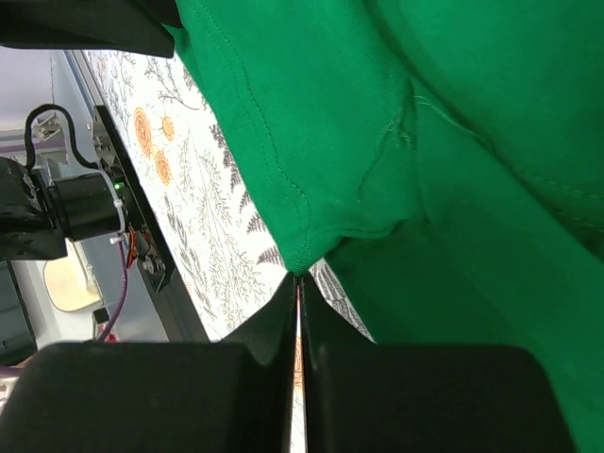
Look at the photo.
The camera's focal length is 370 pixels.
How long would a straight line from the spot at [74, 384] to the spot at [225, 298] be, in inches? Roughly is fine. 9 inches
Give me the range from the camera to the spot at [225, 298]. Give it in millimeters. 259 millimeters
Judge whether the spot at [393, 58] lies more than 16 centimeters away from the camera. no
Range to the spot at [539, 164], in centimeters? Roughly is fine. 8 centimeters
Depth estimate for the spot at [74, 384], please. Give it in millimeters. 32 millimeters
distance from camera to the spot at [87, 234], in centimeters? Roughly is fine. 35 centimeters
